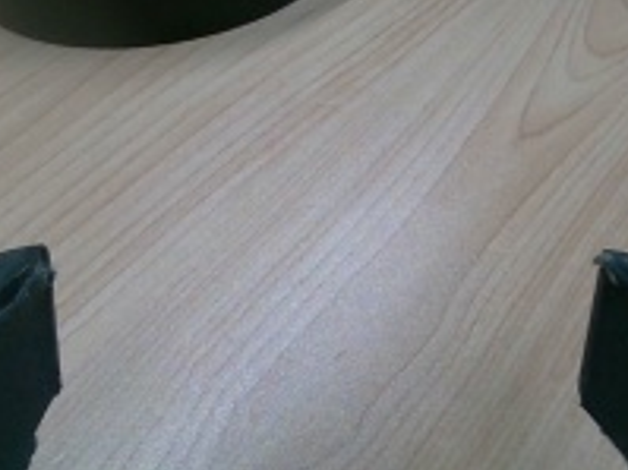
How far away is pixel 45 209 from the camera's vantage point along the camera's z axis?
17.5 centimetres

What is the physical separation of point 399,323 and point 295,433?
34mm

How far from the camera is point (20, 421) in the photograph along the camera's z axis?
0.266ft

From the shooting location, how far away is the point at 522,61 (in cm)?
21.5

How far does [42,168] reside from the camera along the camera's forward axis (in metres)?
0.18

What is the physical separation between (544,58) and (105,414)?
0.540 ft

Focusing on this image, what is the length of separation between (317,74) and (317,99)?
1.2 cm

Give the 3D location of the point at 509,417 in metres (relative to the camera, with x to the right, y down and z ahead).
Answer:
(0.038, 0.036, 0.136)

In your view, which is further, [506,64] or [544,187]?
[506,64]

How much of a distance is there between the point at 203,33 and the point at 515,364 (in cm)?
14.8

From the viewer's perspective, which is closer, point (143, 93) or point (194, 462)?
point (194, 462)

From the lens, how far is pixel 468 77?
21.0 cm

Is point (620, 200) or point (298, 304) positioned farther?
point (620, 200)

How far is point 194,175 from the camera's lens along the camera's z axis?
18.3 cm

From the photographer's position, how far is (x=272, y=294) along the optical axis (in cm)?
15.6

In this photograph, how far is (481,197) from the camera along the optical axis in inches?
6.93

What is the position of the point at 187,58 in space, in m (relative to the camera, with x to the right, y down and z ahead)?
(-0.041, -0.057, 0.220)

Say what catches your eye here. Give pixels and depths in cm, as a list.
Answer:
- table (342,184): 18.0 cm
